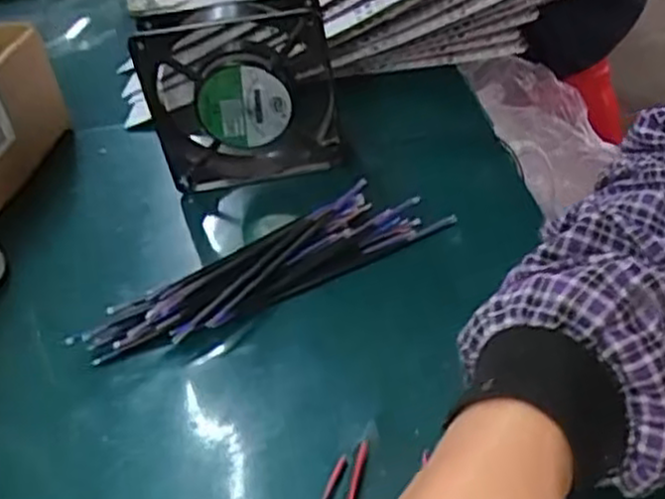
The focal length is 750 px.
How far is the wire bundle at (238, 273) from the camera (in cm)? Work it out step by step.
Edge pixels: (87, 349), (419, 197)
Actual span ~ 21.7 cm
Span in the image = sqrt((419 - 87)**2 + (349 - 197)**2) = 365 px
Distance from the camera = focal length * actual span / span in the image = 750 * 21.7 / 365 = 44.6 cm
